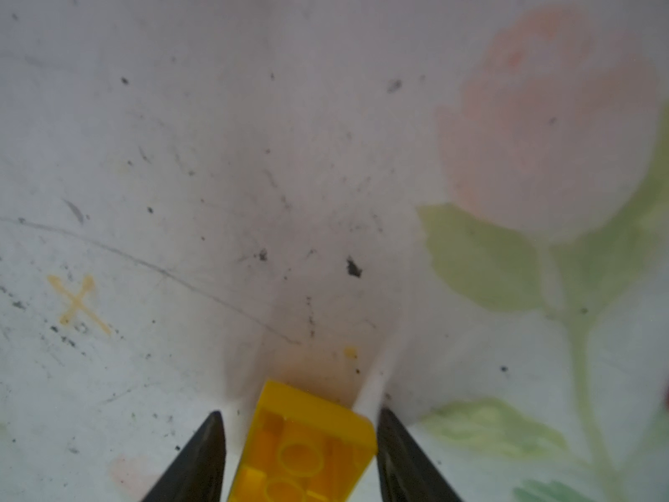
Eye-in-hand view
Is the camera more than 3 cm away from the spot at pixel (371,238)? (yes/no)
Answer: yes
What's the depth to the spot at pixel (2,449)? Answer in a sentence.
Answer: Its depth is about 11.6 cm.
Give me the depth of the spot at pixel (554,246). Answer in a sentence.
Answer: The camera is 7.5 cm from the spot at pixel (554,246).
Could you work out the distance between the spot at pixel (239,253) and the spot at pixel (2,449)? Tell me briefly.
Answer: roughly 17.0 cm
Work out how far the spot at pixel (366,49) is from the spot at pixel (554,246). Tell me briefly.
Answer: roughly 6.2 cm
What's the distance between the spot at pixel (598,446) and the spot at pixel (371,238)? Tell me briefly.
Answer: Best guess: 9.1 cm.
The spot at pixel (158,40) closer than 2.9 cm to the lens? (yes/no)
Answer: no
